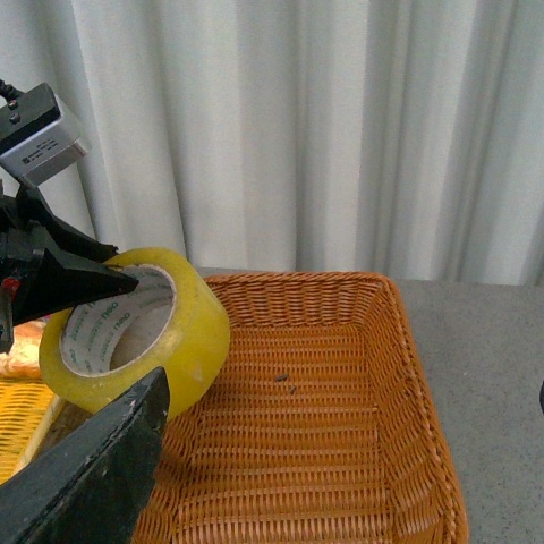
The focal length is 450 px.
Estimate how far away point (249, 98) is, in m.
0.549
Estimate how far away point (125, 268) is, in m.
0.307
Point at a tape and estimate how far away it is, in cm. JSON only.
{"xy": [102, 345], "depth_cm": 32.3}
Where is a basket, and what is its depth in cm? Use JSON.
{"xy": [314, 442], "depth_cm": 40.4}
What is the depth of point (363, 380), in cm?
47.8
